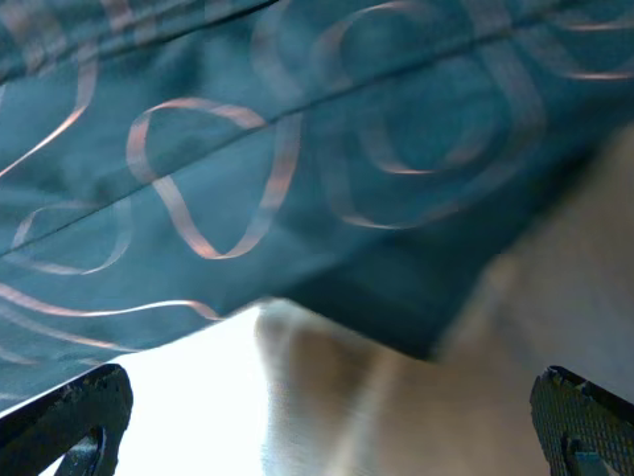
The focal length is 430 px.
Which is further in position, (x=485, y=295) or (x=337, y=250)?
(x=485, y=295)

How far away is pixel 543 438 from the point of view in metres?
0.092

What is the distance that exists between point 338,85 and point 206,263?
0.065 meters

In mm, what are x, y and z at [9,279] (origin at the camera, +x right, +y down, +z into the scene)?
(-98, 13, 140)

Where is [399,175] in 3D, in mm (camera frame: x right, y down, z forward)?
(24, -18, 123)

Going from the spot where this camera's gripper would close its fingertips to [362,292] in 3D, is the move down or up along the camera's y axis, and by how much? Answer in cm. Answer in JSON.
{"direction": "up", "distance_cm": 1.8}

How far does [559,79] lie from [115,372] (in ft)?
0.470

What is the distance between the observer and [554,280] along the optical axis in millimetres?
137

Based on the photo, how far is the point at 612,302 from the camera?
5.29 inches

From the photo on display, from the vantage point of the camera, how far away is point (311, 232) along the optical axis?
0.394ft

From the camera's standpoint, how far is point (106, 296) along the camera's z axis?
0.137 metres

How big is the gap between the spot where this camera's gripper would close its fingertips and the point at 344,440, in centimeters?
5.4

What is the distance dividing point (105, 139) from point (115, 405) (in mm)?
76

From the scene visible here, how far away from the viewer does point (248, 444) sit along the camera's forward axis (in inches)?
5.57

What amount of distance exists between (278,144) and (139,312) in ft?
0.222

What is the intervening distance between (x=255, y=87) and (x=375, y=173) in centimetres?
4.3

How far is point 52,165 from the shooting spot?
0.128m

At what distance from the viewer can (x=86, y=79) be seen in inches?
4.96

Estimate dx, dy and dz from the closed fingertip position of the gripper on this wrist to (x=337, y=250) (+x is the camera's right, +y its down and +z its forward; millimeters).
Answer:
(3, -30, 23)

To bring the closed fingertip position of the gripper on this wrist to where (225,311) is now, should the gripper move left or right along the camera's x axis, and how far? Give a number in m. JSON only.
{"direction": "left", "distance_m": 0.030}

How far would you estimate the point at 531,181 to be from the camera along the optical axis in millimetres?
129

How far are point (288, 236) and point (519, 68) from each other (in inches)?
3.36

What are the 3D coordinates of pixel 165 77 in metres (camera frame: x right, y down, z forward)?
(-0.044, -0.047, 0.127)
